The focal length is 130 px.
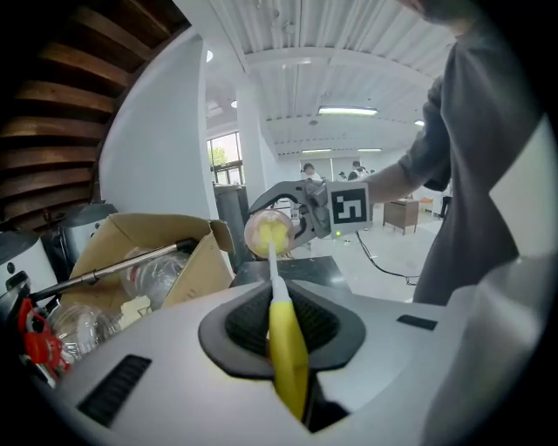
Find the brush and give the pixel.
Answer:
[274,270]

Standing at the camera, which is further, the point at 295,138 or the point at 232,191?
the point at 295,138

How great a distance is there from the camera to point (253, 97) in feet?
4.226

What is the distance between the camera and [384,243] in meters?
2.355

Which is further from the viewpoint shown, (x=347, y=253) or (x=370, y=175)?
(x=347, y=253)

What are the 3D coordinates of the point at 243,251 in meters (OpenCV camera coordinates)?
(-0.358, 0.352, 1.338)

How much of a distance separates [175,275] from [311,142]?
16.940ft

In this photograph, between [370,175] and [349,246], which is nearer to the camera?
[370,175]

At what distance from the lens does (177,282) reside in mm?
237

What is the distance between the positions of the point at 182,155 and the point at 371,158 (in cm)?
602.0

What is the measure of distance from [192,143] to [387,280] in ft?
8.590

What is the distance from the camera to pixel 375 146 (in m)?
3.803

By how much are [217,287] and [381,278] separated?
2143 millimetres

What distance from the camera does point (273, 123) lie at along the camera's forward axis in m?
3.021

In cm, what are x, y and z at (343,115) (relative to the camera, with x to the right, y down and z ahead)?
(165.4, -260.4, 260.4)

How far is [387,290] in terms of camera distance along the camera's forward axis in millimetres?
1290

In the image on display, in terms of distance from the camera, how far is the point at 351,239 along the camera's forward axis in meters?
2.741

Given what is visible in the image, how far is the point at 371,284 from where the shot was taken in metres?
1.462
